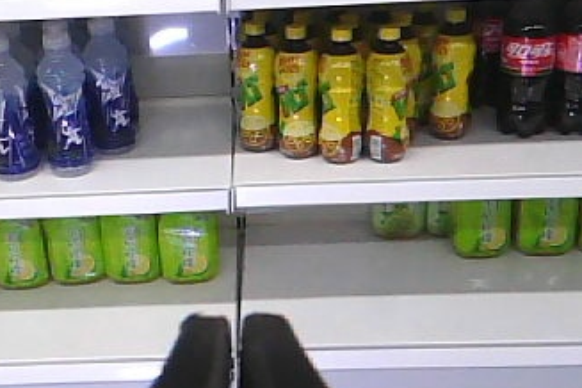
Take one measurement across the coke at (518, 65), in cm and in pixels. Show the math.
Actual size ≈ 7.3 cm
Opposite edges: (501, 64), (551, 69)
Size in pixels = √((551 − 501)² + (69 − 64)²) = 50 px
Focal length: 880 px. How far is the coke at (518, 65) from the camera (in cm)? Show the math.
Depth = focal length × actual size ÷ size in pixels = 880 × 7.3 ÷ 50 = 128.5 cm
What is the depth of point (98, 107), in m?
1.389
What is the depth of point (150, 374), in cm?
135.8
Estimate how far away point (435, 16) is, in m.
1.347
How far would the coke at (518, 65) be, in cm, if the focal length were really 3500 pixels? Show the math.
Depth = focal length × actual size ÷ size in pixels = 3500 × 7.3 ÷ 50 = 511.0 cm
